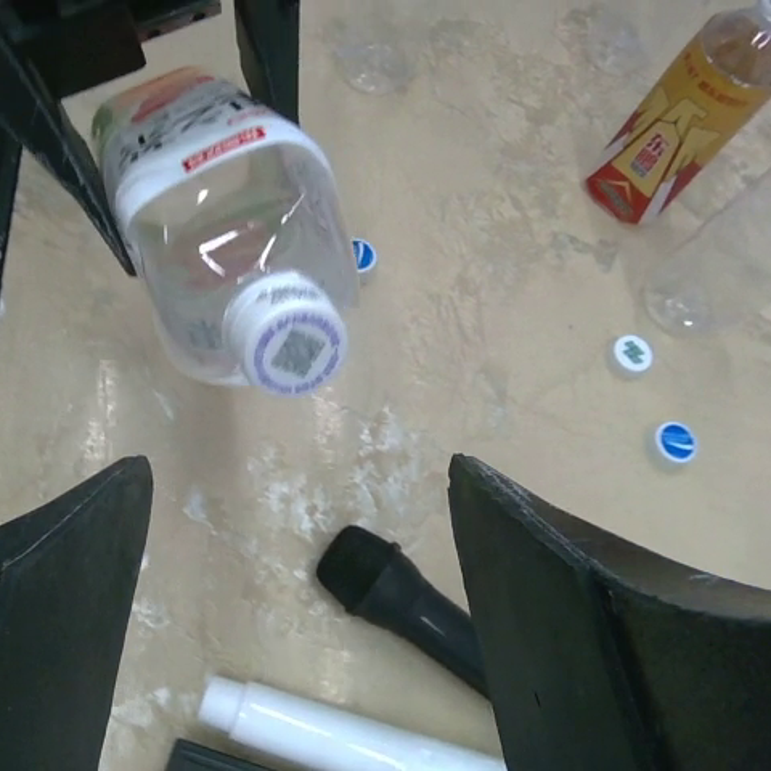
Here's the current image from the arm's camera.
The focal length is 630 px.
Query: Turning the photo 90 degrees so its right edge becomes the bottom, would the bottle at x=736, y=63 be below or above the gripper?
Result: below
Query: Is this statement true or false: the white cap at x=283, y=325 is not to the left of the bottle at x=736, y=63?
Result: false
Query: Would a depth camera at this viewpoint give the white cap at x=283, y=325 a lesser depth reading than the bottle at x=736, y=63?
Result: yes
